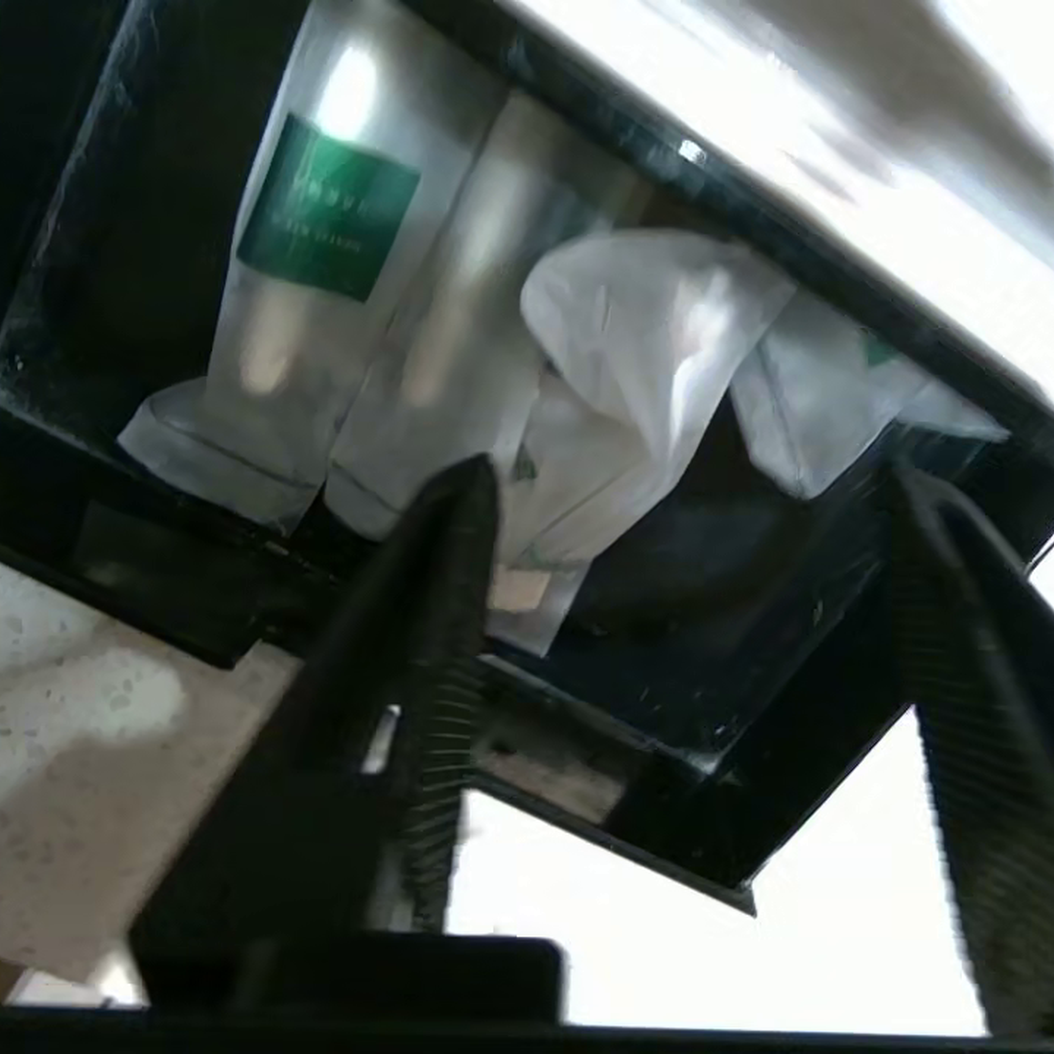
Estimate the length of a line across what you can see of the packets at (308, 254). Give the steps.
Physical span ≈ 3.2 cm
Endpoints: (237, 221), (400, 297)
Span in the image = √((400 − 237)² + (297 − 221)²) = 180 px
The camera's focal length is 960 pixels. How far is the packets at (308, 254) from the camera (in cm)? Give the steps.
Distance = focal length × physical span ÷ span in the image = 960 × 3.2 ÷ 180 = 17.1 cm
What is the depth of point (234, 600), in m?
0.196
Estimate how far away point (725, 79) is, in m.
0.133
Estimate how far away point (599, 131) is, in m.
0.134
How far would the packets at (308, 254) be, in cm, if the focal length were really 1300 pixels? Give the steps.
Distance = focal length × physical span ÷ span in the image = 1300 × 3.2 ÷ 180 = 23.1 cm
